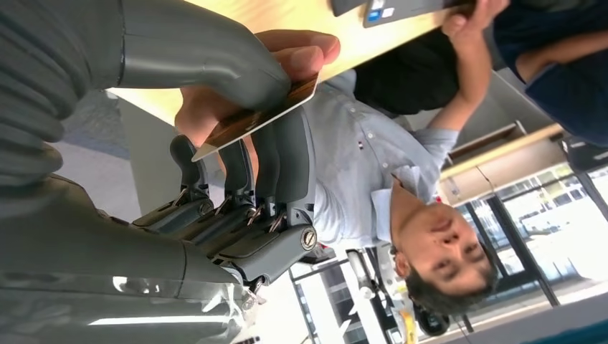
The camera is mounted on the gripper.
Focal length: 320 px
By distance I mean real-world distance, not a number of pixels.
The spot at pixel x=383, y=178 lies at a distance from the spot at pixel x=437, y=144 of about 7.7 in.
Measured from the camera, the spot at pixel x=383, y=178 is 29.7 in away.
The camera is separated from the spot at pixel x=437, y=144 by 32.7 in.
